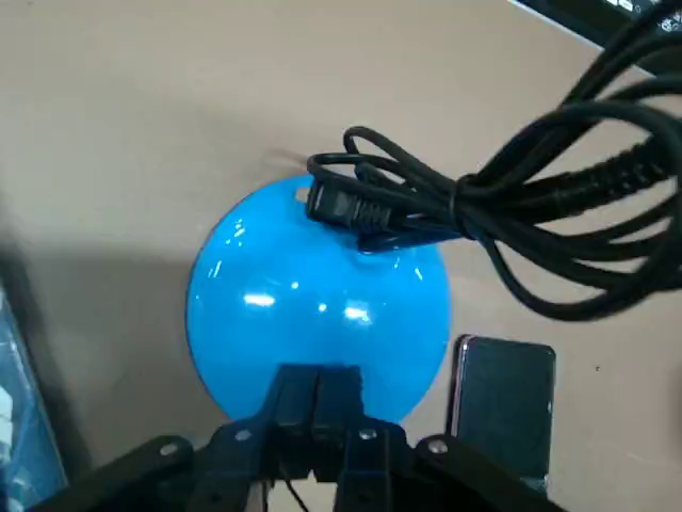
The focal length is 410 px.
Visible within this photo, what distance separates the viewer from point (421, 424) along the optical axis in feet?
0.763

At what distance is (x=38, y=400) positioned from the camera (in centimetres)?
16.1

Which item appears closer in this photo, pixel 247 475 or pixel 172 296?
pixel 247 475

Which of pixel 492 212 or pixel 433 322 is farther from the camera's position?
pixel 433 322

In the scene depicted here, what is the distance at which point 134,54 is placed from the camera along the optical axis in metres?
0.188

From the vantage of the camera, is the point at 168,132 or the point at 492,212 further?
the point at 168,132

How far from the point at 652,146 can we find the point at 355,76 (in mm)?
182

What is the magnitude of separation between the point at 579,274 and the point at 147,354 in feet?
0.563

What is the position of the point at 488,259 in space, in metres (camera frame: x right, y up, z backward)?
(0.090, 0.000, -0.258)

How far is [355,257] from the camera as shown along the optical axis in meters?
0.207

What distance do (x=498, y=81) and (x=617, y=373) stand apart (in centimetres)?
22.3

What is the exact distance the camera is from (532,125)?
0.089m

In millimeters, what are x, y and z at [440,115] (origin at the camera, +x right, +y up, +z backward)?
(59, 89, -252)

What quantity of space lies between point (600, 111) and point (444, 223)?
63 millimetres

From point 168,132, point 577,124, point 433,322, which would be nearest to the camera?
point 577,124

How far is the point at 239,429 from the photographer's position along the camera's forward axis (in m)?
0.103

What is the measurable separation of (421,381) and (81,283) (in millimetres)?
171

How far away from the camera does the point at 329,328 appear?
0.205 meters

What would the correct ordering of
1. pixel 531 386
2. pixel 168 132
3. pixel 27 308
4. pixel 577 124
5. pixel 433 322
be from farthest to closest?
pixel 531 386 → pixel 433 322 → pixel 168 132 → pixel 27 308 → pixel 577 124

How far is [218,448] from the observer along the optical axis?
0.094 m

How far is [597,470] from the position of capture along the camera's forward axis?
0.281 m

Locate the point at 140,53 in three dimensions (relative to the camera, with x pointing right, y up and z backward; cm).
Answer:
(-9.5, 9.6, -18.9)

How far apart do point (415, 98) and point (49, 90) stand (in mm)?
184
